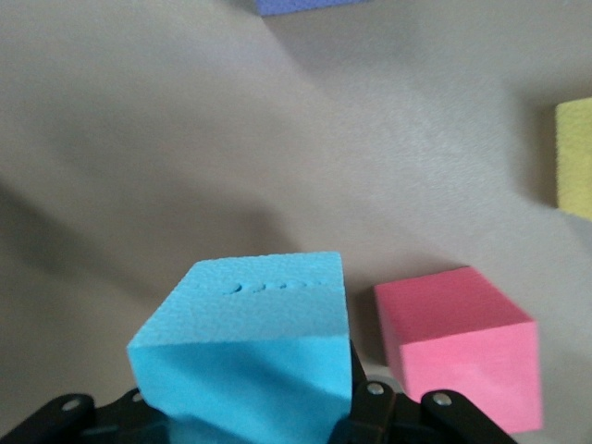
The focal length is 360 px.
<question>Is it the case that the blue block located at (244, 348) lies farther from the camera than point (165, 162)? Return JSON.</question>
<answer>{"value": false}</answer>
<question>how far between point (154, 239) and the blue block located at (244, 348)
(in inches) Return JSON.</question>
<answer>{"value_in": 5.2}</answer>
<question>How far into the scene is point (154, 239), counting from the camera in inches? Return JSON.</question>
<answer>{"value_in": 8.0}</answer>
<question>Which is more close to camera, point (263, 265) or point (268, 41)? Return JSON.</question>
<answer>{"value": "point (263, 265)"}</answer>
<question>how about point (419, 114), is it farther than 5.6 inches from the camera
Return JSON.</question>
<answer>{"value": true}</answer>
